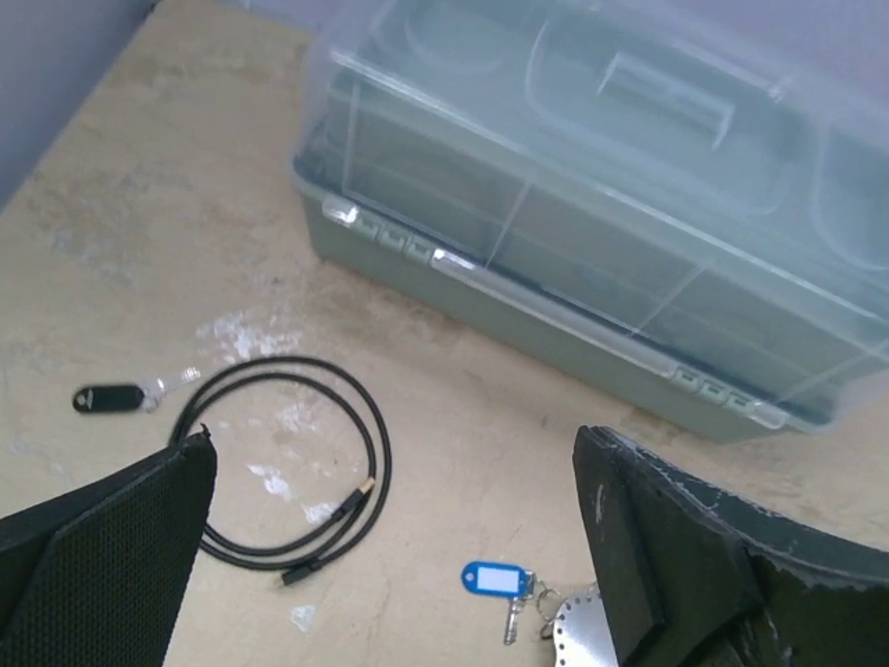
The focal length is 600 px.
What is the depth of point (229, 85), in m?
0.577
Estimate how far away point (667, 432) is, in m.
0.512
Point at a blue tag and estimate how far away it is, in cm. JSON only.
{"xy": [497, 580], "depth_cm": 43.3}
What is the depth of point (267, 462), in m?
0.440
